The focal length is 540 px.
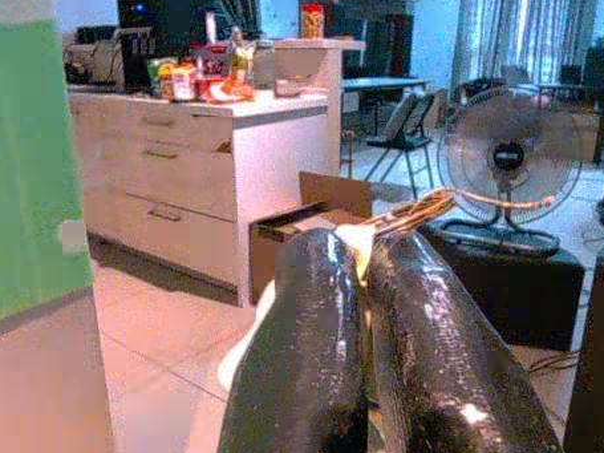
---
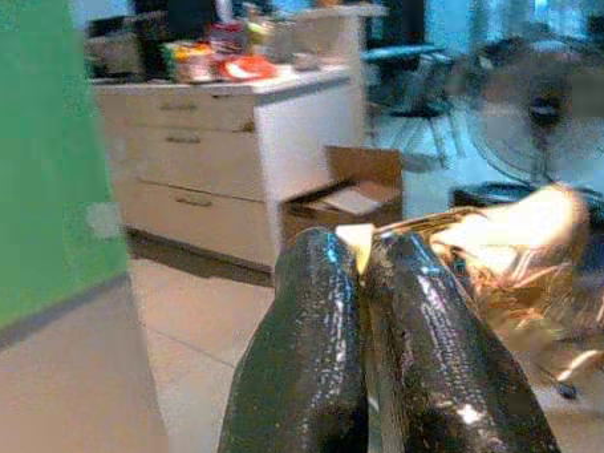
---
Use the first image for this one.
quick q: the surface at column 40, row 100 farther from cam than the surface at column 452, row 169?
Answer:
no
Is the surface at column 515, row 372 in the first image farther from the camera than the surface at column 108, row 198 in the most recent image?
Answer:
no
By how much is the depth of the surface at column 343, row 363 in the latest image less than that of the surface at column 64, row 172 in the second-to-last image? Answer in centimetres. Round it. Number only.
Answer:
60
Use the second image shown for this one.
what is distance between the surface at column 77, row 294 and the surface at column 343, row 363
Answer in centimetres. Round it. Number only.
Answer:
65
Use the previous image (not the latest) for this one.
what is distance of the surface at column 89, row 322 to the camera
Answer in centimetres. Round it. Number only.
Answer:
74
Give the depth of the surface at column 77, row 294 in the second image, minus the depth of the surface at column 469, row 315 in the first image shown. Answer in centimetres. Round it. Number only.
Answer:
58
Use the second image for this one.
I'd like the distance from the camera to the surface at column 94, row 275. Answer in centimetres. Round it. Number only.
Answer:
66
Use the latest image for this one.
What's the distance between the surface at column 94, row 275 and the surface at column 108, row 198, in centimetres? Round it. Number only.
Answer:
10
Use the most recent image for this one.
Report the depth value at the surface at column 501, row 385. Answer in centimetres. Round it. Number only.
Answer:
6
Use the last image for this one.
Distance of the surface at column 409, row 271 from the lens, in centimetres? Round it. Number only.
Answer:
8
